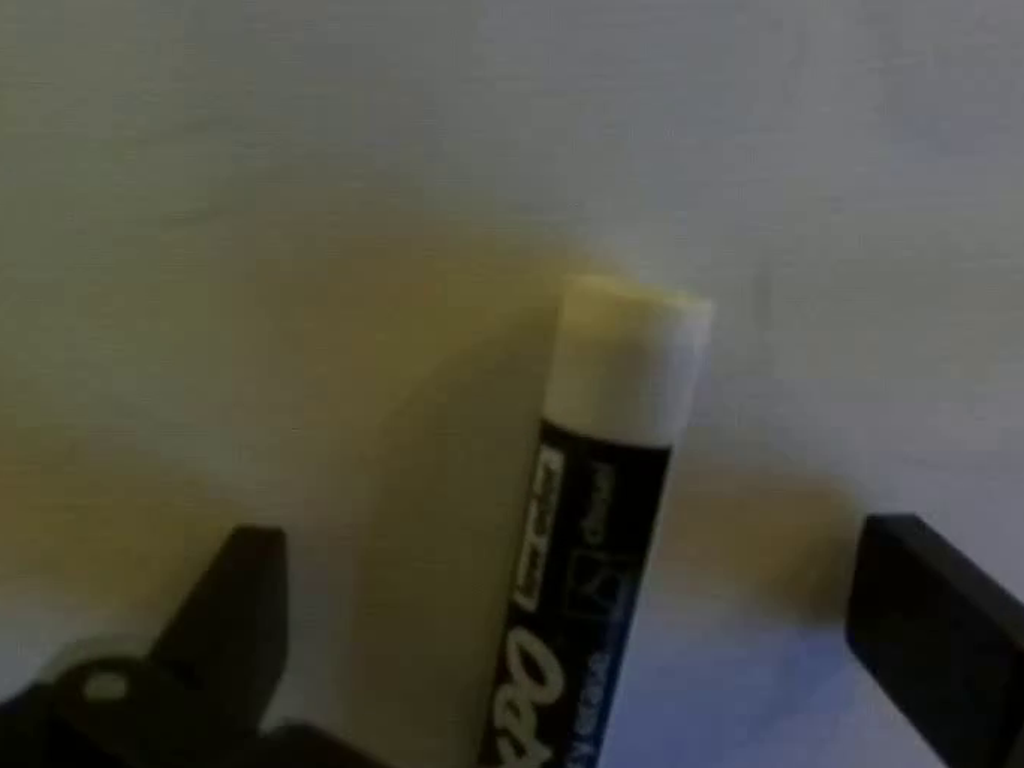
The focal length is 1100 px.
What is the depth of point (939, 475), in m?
0.159
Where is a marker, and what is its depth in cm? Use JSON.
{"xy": [634, 333], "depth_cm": 13.6}
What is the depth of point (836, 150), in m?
0.145
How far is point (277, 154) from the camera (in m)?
0.139
